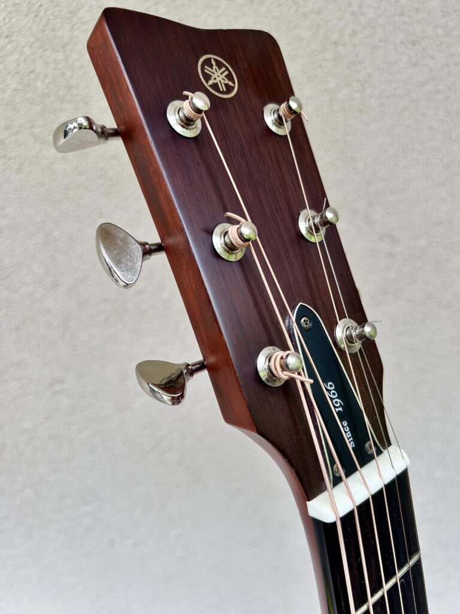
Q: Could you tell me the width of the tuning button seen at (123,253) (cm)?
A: 2.3cm
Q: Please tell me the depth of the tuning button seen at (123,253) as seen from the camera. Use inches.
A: 13.4in
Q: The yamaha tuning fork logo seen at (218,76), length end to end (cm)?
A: 2.1cm
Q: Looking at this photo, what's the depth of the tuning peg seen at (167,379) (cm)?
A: 34.6cm
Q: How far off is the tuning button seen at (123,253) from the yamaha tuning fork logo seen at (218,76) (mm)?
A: 88mm
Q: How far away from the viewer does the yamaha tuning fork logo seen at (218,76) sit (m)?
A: 0.370m
